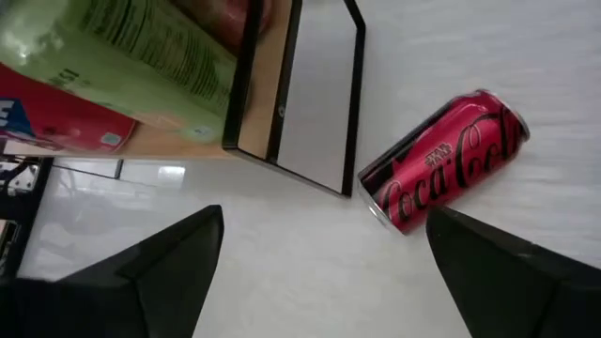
Suppose a cable pulls the red cola can near (468, 140) and the green can near (122, 52) toward the lens at the same speed. Does the green can near (122, 52) arrive first? Answer in JSON.
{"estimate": "yes"}

Suppose you skip the green can near (122, 52) except when it is farther from the camera than the red cola can near (468, 140). Do you skip the green can near (122, 52)? Answer in JSON.
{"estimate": "yes"}

Suppose a sheet of paper hides the photo's right half. Would most of the red cola can near (468, 140) be hidden? Answer in JSON.
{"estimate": "yes"}

Excluding the object nearer the right edge of the view, which one remains, the green can near (122, 52) or the red cola can near (468, 140)? Answer in JSON.
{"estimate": "the green can"}

Hooking the green can near (122, 52) and towing it leftward across the picture would take it which way, away from the centre or toward the centre? Answer in JSON.
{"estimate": "away from the centre"}

